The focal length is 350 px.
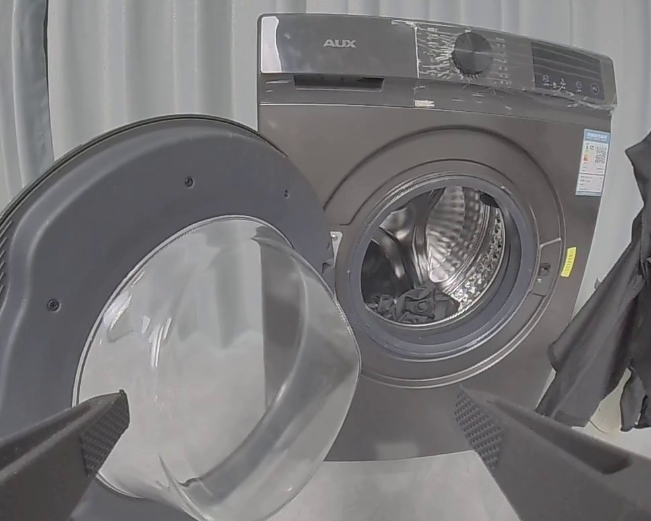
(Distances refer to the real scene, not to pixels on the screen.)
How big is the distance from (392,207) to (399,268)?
15.59 inches

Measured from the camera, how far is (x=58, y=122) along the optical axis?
2.423ft

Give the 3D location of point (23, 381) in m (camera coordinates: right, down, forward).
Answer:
(-0.180, 0.080, 0.163)

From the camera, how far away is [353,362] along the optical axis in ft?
1.272

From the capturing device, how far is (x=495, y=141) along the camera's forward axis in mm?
490

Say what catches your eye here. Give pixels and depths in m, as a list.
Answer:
- round door (110, 270): 0.205 m
- washing machine (433, 107): 0.456 m

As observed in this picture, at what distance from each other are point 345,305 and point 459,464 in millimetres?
512

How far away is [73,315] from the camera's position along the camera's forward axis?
0.613 ft

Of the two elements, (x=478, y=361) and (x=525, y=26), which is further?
(x=525, y=26)

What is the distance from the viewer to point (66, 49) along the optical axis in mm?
674

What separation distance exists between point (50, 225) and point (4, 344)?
7.7 centimetres

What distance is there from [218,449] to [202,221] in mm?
281

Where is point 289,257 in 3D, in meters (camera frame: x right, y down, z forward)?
(-0.039, -0.003, 0.378)

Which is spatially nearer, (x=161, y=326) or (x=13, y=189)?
(x=161, y=326)

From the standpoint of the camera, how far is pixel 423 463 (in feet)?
2.431

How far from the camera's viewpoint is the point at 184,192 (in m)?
0.244

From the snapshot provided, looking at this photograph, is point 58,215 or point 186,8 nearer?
point 58,215

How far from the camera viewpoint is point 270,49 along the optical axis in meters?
0.406
